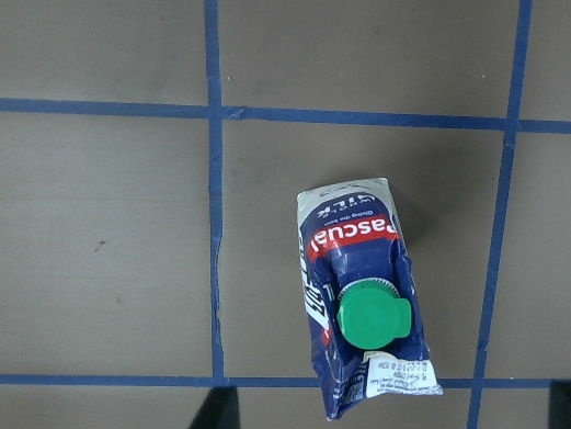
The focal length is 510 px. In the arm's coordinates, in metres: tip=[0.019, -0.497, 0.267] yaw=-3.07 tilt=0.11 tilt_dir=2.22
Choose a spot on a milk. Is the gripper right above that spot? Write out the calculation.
Milk: pixel (356, 300)
Spot straight below the gripper: (368, 299)
Gap right in the picture ≈ -0.006 m
Gap up in the picture ≈ -0.001 m
Picture right, in the arm's axes = (cos(yaw), sin(yaw)) = (cos(-3.07), sin(-3.07)) = (-0.997, -0.072)
Picture up, in the arm's axes = (-sin(yaw), cos(yaw)) = (0.072, -0.997)
Move = gap right * picture right + gap up * picture up = -0.006 * (-0.997, -0.072) + (-0.001) * (0.072, -0.997) = (0.006, 0.001) m
New position = tip + move = (0.019, -0.497) + (0.006, 0.001) = (0.025, -0.496) m
Distance to move = sqrt(0.006^2 + 0.001^2) = 0.006 m
Lined up (within 0.02 m)? 0.006 < 0.02, so yes
